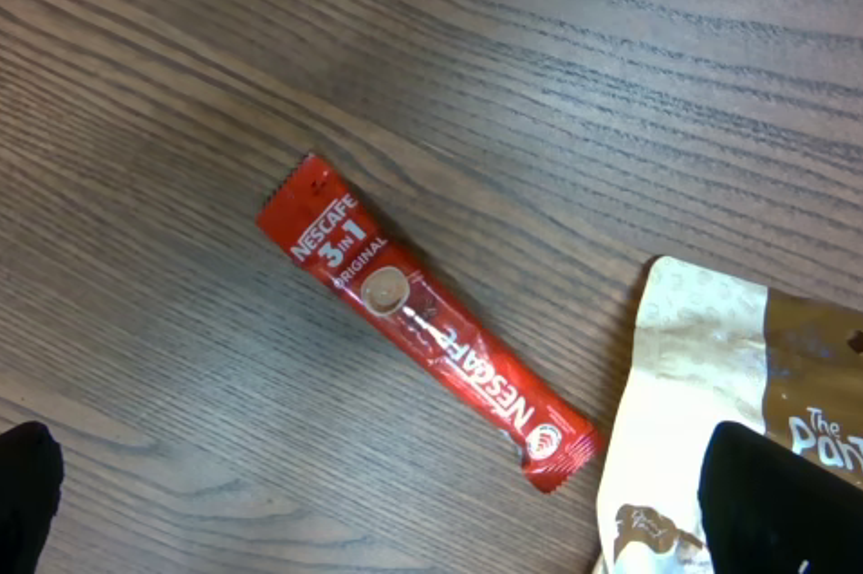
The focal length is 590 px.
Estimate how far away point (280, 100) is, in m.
0.206
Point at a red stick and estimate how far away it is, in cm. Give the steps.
Location: (425, 343)
Edge pixels: (282, 184), (573, 472)
Size in pixels = sqrt((573 - 282)^2 + (472 - 184)^2) = 409 px
Real size ≈ 15.6 cm
Distance from the camera = focal length * real size / size in pixels = 590 * 15.6 / 409 = 22.5 cm
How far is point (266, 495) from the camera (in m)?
0.255
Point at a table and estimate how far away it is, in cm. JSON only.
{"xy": [694, 71], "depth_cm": 19.2}
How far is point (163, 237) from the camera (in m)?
0.225
